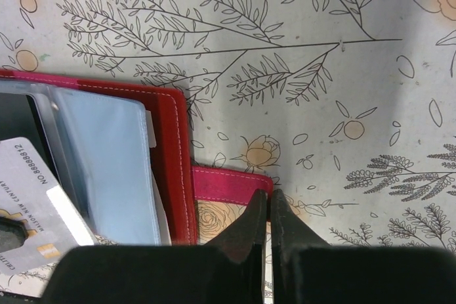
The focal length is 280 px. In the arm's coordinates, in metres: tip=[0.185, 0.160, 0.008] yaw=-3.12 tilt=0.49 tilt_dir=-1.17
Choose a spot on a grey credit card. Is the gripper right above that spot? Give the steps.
Grey credit card: at (29, 200)
Where the gripper would land: (271, 190)
Error right in the image ≈ -0.127 m
Error up in the image ≈ -0.002 m
Image right, in the arm's axes = (cos(yaw), sin(yaw)) = (cos(-3.12), sin(-3.12)) = (-1.000, -0.022)
Image up, in the arm's axes = (-sin(yaw), cos(yaw)) = (0.022, -1.000)
Move = error right × image right + error up × image up = -0.127 × (-1.000, -0.022) + (-0.002) × (0.022, -1.000) = (0.127, 0.005) m
Target = tip + move = (0.185, 0.160) + (0.127, 0.005) = (0.312, 0.165) m
Length of the move = √(0.127² + 0.005²) = 0.127 m
Lined up (within 0.02 m)? 0.127 ≥ 0.02, so no
